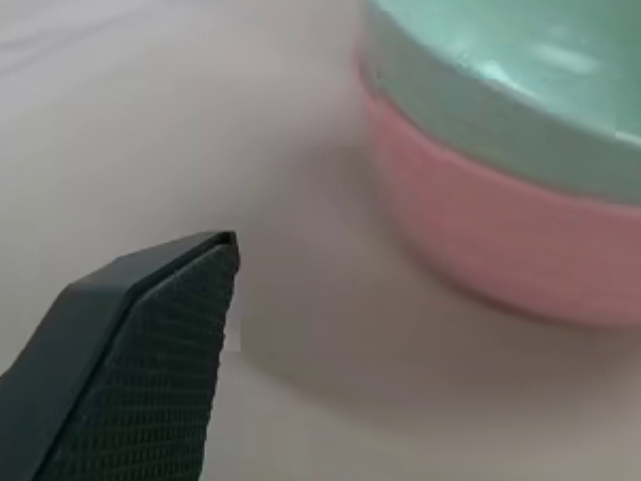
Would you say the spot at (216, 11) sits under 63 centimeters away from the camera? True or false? True
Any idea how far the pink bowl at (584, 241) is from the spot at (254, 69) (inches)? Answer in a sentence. The estimated distance from the spot at (254, 69) to the pink bowl at (584, 241) is 7.3 inches.
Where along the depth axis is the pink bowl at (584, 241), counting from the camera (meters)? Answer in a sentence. The camera is separated from the pink bowl at (584, 241) by 0.186 meters.
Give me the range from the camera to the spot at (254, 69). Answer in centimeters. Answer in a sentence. Seen from the camera, the spot at (254, 69) lies at a depth of 33.4 centimeters.
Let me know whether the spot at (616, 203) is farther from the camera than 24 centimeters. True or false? False
